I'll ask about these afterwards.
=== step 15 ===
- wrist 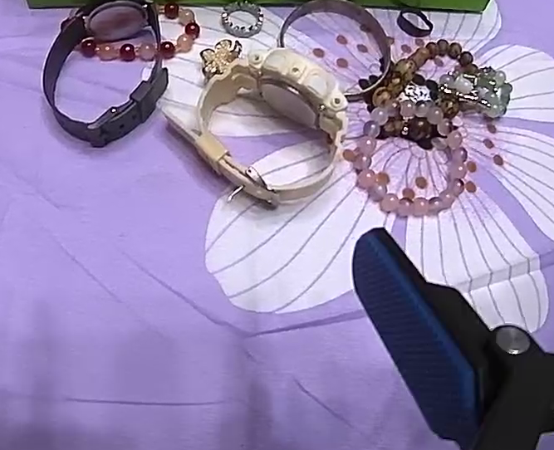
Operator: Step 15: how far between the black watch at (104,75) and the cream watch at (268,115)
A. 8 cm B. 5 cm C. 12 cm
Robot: A
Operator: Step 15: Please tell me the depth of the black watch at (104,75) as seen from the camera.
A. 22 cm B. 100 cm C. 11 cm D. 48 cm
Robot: A
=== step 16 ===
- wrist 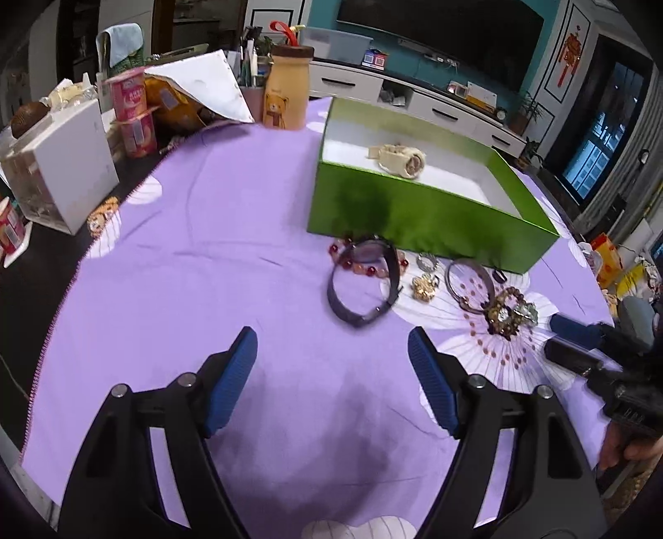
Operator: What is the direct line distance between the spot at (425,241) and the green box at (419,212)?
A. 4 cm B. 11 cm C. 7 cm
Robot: A
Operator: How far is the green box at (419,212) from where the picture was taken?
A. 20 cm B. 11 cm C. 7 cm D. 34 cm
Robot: A
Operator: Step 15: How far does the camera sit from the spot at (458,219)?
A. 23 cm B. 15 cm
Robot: A
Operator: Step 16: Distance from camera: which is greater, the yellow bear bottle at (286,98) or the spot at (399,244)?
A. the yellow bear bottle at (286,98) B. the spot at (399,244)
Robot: A
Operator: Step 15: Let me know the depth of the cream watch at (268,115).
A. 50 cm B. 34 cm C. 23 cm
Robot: C
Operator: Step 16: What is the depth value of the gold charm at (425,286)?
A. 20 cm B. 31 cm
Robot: A
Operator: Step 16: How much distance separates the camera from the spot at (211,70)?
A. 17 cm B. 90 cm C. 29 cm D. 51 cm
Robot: C
